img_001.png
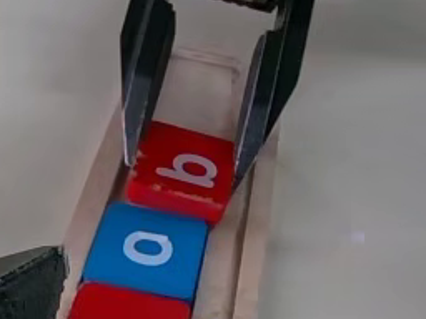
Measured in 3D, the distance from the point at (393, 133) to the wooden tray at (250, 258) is 9.7 cm.
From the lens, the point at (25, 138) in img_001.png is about 22.6 cm away.
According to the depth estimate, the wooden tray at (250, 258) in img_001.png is 20.0 cm from the camera.
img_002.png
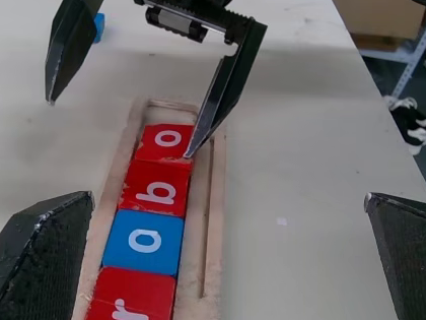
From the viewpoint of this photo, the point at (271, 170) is 23.5 cm away.
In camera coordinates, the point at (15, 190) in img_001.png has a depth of 20.8 cm.
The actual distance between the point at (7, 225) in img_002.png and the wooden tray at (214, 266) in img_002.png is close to 11.5 cm.
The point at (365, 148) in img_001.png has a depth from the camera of 25.4 cm.
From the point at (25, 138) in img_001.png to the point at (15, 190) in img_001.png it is 2.5 cm.
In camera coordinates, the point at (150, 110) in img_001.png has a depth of 22.2 cm.
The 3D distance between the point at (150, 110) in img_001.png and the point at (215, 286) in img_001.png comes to 6.6 cm.
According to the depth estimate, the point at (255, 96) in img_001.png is 21.4 cm from the camera.
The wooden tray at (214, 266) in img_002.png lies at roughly 17.5 cm from the camera.
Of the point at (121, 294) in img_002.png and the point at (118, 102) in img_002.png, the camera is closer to the point at (121, 294) in img_002.png.
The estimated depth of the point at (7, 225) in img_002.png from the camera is 7.3 cm.
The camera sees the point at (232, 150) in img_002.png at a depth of 24.2 cm.
